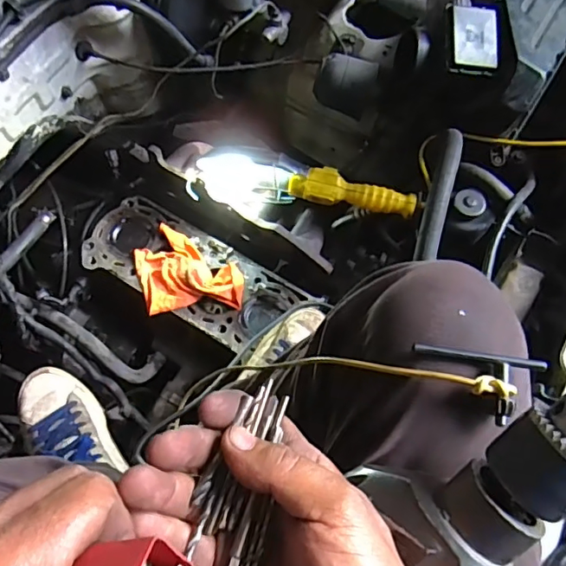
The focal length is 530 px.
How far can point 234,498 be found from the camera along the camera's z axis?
0.249m

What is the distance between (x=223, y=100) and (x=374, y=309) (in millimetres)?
731

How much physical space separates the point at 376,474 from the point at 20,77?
73.5 centimetres

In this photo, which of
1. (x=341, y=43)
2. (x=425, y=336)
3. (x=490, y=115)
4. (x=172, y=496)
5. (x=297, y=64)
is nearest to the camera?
(x=172, y=496)

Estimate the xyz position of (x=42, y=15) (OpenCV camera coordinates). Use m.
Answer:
(-0.321, -0.358, 0.705)

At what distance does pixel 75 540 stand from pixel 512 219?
654 mm

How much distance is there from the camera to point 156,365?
84.1cm

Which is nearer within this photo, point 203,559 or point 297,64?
point 203,559

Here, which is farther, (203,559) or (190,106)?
(190,106)

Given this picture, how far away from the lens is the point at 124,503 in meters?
0.216

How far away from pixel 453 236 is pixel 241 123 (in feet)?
1.590

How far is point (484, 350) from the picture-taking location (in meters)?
0.317

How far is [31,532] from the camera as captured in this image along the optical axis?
0.183 m

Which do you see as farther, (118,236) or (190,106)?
(190,106)

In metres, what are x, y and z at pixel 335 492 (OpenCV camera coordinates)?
(0.022, 0.089, 0.224)

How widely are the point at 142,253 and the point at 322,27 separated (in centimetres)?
44.4

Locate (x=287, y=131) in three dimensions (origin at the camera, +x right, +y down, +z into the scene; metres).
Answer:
(0.009, -0.282, 0.986)

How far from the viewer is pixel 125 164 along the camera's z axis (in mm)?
941

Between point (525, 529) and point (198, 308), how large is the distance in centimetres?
61.7

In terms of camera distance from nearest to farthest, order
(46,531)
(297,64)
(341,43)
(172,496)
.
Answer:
(46,531), (172,496), (341,43), (297,64)

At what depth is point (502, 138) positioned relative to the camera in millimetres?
702

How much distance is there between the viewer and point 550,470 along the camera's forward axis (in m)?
0.231

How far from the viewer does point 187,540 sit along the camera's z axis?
0.779 feet
